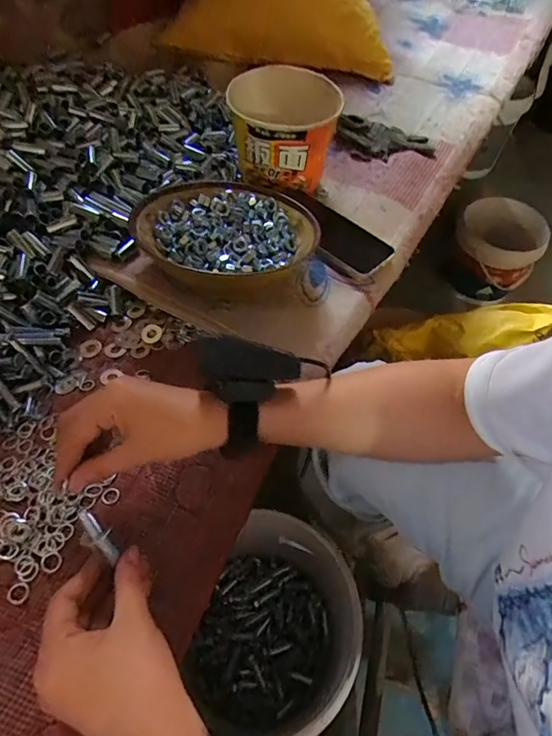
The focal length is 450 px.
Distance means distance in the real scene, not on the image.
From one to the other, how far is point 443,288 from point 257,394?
1.01 metres

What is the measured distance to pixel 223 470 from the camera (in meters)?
0.40

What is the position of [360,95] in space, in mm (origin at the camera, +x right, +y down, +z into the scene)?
(151, -485, 800)

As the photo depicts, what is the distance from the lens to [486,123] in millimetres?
757

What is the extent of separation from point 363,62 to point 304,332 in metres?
0.64

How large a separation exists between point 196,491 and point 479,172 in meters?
1.45

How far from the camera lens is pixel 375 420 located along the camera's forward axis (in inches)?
13.33

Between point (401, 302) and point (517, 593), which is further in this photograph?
point (401, 302)

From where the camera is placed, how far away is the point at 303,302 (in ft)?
1.61

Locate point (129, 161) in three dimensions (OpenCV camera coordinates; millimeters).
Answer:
(-184, -260, 566)

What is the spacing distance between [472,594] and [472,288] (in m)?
0.89

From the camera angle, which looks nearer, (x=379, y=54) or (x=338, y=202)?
(x=338, y=202)

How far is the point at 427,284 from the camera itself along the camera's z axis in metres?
1.18

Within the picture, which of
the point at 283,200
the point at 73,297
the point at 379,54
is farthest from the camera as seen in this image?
the point at 379,54

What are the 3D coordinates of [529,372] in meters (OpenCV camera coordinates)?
(0.159, 0.003, 0.281)

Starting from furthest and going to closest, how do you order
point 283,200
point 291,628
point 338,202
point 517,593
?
point 291,628, point 338,202, point 283,200, point 517,593

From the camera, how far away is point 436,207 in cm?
65.1

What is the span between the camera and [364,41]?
0.80 metres

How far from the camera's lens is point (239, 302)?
47.4 centimetres

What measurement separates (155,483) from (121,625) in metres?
0.12

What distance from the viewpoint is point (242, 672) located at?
0.65m

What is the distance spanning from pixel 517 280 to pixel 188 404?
103.2 centimetres

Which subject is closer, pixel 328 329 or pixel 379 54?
pixel 328 329
